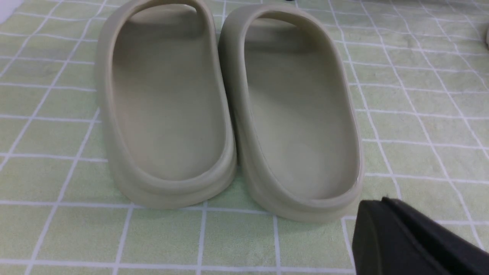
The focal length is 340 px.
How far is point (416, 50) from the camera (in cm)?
41.4
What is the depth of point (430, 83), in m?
0.369
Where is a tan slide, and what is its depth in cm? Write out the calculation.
Location: (169, 136)
Edges: (100, 113), (224, 92)
Span in pixels = sqrt((224 - 100)^2 + (113 - 92)^2) = 126 px
Real span: about 8.8 cm
Depth = focal length * real span / span in pixels = 340 * 8.8 / 126 = 23.7 cm
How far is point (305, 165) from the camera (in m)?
0.246
